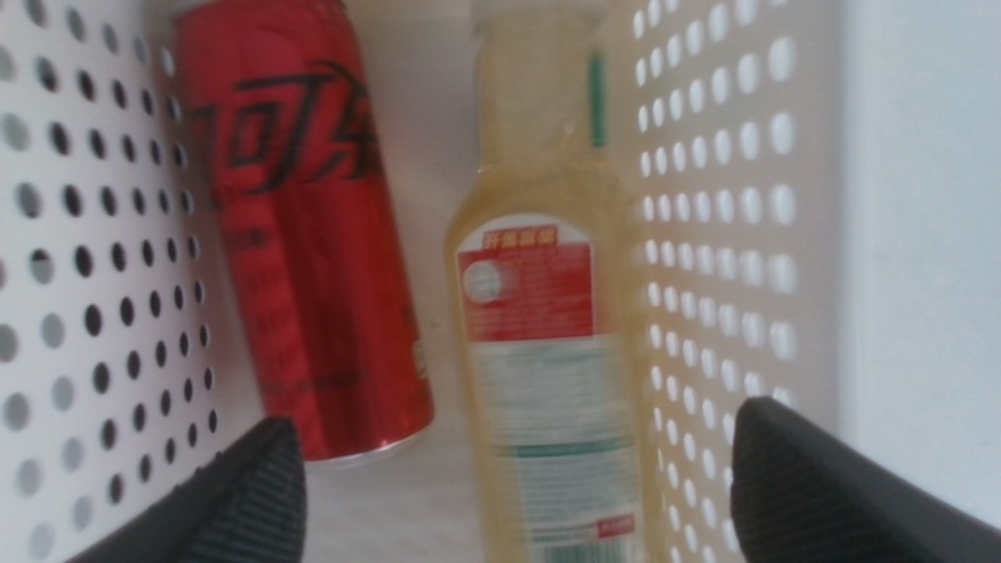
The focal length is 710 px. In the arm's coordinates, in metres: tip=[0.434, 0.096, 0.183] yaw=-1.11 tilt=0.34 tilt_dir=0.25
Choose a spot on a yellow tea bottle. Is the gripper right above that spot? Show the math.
Yellow tea bottle: at (546, 313)
Going straight down, the gripper lands at: (496, 378)
Offset right in the image ≈ 0.015 m
Offset up in the image ≈ 0.018 m
Image right, in the arm's axes = (cos(yaw), sin(yaw)) = (cos(-1.11), sin(-1.11)) = (0.445, -0.896)
Image up, in the arm's axes = (-sin(yaw), cos(yaw)) = (0.896, 0.445)
Move = offset right × image right + offset up × image up = 0.015 × (0.445, -0.896) + 0.018 × (0.896, 0.445) = (0.023, -0.005) m
Target = tip + move = (0.434, 0.096) + (0.023, -0.005) = (0.457, 0.091) m
Length of the move = √(0.023² + (-0.005)²) = 0.024 m
Lined up (within 0.02 m)? 0.024 ≥ 0.02, so no
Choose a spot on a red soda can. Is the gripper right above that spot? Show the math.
Red soda can: at (297, 235)
Going straight down, the gripper lands at: (496, 378)
Offset right in the image ≈ -0.058 m
Offset up in the image ≈ 0.045 m
Image right, in the arm's axes = (cos(yaw), sin(yaw)) = (cos(-1.11), sin(-1.11)) = (0.445, -0.896)
Image up, in the arm's axes = (-sin(yaw), cos(yaw)) = (0.896, 0.445)
Move = offset right × image right + offset up × image up = -0.058 × (0.445, -0.896) + 0.045 × (0.896, 0.445) = (0.015, 0.072) m
Target = tip + move = (0.434, 0.096) + (0.015, 0.072) = (0.449, 0.168) m
Length of the move = √(0.015² + 0.072²) = 0.074 m
Lined up (within 0.02 m)? 0.074 ≥ 0.02, so no
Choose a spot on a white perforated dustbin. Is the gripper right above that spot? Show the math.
White perforated dustbin: at (720, 219)
Going straight down, the gripper lands at: (496, 378)
Offset right in the image ≈ 0.064 m
Offset up in the image ≈ 0.043 m
Image right, in the arm's axes = (cos(yaw), sin(yaw)) = (cos(-1.11), sin(-1.11)) = (0.445, -0.896)
Image up, in the arm's axes = (-sin(yaw), cos(yaw)) = (0.896, 0.445)
Move = offset right × image right + offset up × image up = 0.064 × (0.445, -0.896) + 0.043 × (0.896, 0.445) = (0.067, -0.038) m
Target = tip + move = (0.434, 0.096) + (0.067, -0.038) = (0.501, 0.058) m
Length of the move = √(0.067² + (-0.038)²) = 0.077 m
Lined up (within 0.02 m)? 0.077 ≥ 0.02, so no
